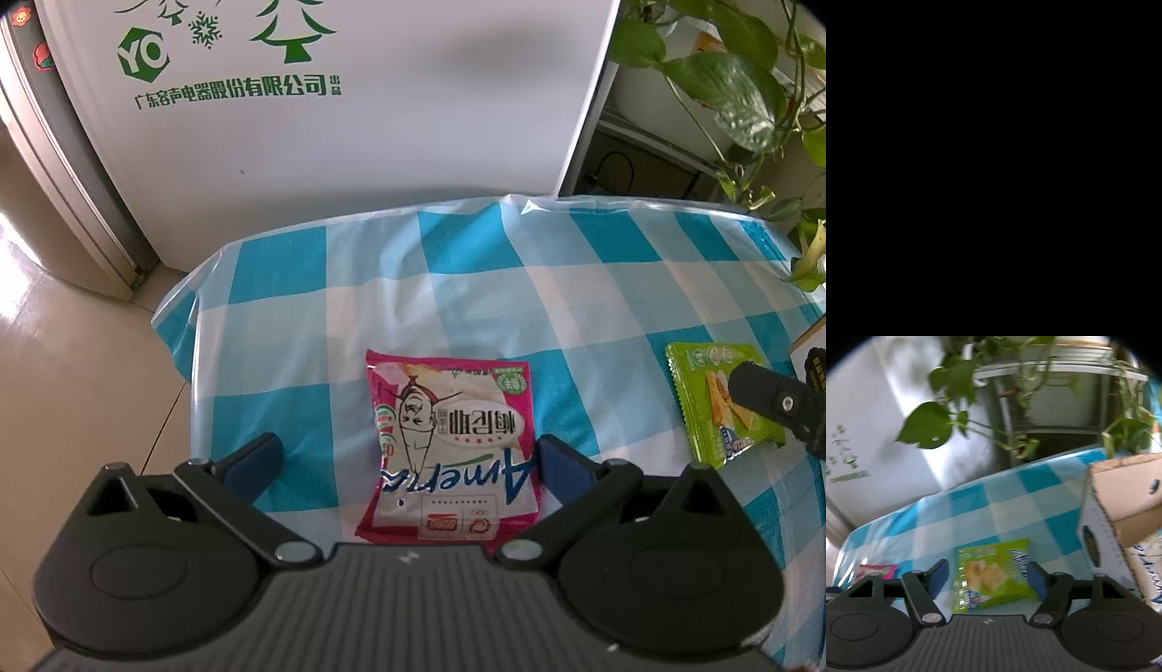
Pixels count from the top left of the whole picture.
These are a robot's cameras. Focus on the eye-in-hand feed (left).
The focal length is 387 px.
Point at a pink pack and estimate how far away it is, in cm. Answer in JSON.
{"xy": [454, 449], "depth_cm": 14.5}
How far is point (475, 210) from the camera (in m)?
0.23
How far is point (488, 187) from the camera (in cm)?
24.8
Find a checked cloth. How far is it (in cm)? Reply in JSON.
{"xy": [464, 269], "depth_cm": 20.2}
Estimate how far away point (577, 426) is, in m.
0.15
